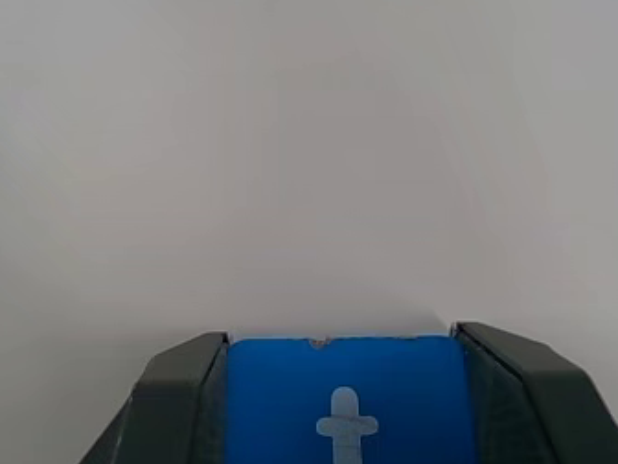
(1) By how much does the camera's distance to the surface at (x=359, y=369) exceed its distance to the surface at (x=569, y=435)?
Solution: 2.8 centimeters
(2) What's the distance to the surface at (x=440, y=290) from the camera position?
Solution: 11.9 centimeters
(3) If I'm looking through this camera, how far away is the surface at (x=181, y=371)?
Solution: 8.1 centimeters
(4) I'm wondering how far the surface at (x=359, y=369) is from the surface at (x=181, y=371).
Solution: 2.5 centimeters
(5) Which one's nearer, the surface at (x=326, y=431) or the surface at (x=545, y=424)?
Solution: the surface at (x=545, y=424)
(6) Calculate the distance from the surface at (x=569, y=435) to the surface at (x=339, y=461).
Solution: 3.1 centimeters
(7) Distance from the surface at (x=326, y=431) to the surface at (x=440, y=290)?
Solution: 3.8 centimeters
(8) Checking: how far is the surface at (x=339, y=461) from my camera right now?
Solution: 8.8 centimeters
